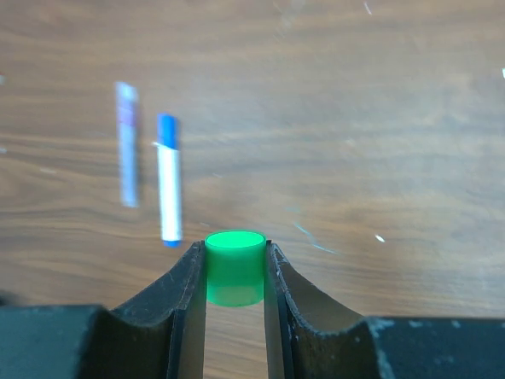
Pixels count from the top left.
With a reach of 0.35 m from the fingertips, would the gripper be able to touch the blue cap near <166, 121> without moving the arm?
1: No
2: Yes
2
Relative to the green cap near <235, 252>, is the blue cap near <166, 121> farther from or closer to the camera?
1: closer
2: farther
2
If someone slid the green cap near <235, 252> over to the blue cap near <166, 121>, would it travel up or down in the frame?
1: up
2: down
1
